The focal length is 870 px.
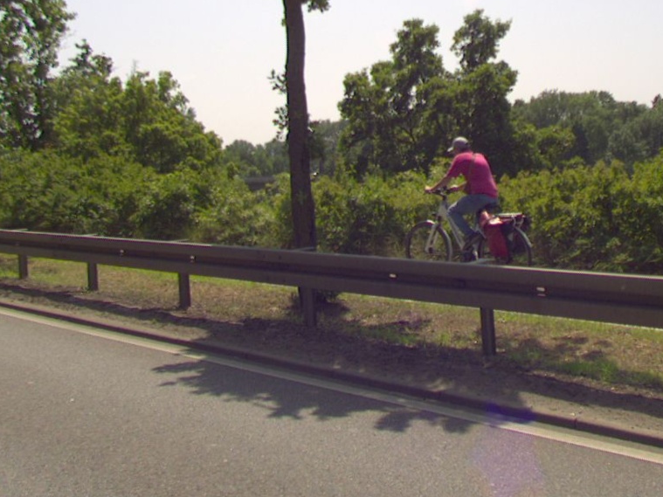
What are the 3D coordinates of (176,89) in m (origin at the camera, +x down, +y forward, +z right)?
(-4.60, 25.83, -4.56)

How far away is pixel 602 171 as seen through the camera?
11.6 meters

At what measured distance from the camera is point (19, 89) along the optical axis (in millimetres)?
29639

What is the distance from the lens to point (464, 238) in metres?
9.96

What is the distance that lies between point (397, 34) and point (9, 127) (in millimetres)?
12972

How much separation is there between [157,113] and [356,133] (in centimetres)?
678

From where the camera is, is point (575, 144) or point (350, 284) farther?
point (575, 144)

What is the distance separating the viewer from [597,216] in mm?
9919

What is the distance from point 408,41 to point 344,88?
203 centimetres

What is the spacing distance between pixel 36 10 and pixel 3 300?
8.57 metres

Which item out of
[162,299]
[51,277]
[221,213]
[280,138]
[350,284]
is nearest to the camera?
[350,284]

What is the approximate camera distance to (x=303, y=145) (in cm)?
869

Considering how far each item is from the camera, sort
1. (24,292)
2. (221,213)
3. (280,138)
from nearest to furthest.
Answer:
(280,138) → (24,292) → (221,213)

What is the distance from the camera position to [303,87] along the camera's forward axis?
866cm

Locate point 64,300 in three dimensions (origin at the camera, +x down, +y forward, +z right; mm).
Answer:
(550, 10034, -2963)

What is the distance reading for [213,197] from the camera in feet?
54.5

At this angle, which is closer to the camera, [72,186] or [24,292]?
[24,292]

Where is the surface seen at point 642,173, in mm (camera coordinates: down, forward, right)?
(-932, 10937, 4010)

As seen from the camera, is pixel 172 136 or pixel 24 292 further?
pixel 172 136

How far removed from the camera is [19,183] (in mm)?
26092

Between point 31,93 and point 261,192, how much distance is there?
1737 cm

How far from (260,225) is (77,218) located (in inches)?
207

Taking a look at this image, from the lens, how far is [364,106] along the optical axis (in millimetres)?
19812
